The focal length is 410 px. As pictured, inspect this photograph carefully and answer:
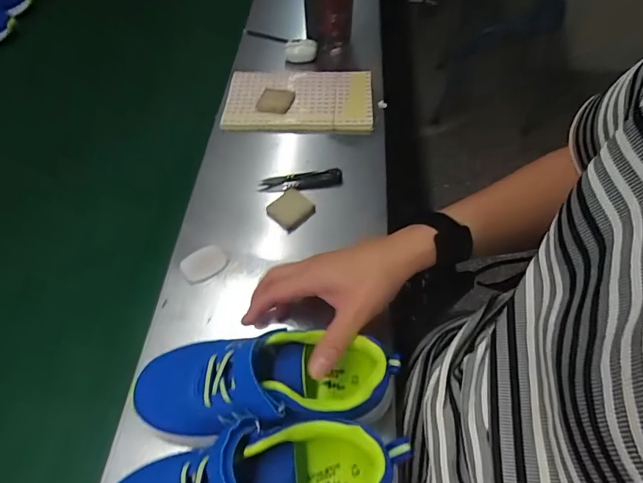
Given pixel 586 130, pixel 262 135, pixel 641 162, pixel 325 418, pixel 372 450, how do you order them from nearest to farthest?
pixel 641 162, pixel 372 450, pixel 325 418, pixel 586 130, pixel 262 135

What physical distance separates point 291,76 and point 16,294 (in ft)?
1.504

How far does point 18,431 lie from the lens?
39.0cm

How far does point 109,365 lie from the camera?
1.410 feet

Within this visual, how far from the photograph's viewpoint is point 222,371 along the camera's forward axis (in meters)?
0.325

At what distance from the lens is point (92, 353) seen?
0.425 metres

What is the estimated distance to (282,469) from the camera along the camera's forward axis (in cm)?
29.1

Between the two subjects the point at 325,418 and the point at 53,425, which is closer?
the point at 325,418

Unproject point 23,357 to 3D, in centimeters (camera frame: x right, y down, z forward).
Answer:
(-29.8, 11.6, 40.3)

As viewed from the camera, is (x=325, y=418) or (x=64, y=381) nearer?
(x=325, y=418)

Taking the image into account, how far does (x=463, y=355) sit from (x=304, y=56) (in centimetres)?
50.5

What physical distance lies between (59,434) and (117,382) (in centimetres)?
6.7

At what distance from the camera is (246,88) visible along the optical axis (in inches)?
23.53

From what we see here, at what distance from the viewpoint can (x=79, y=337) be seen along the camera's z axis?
42.1cm

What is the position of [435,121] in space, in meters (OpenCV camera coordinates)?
(0.464, -0.494, 1.708)

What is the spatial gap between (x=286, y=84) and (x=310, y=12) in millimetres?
129

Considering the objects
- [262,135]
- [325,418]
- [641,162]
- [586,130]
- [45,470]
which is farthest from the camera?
[262,135]

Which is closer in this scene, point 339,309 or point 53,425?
point 339,309

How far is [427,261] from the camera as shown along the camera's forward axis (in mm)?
340

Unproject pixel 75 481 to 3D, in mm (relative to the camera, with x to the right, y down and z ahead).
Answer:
(-238, 231, 395)

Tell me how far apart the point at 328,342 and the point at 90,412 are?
278 millimetres

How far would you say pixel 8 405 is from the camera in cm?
39.1

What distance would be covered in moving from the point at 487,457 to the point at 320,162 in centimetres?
42.8
